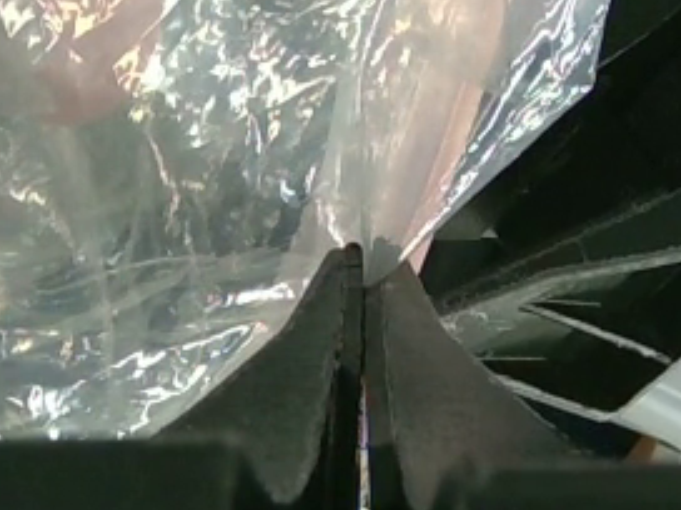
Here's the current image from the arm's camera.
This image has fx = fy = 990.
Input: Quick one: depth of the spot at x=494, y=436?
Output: 8.3 centimetres
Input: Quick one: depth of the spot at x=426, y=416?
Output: 8.7 centimetres
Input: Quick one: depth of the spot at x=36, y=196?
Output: 15.8 centimetres
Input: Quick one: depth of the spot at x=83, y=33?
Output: 15.4 centimetres
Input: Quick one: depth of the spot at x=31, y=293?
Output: 15.9 centimetres
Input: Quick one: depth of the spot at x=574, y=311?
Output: 22.8 centimetres
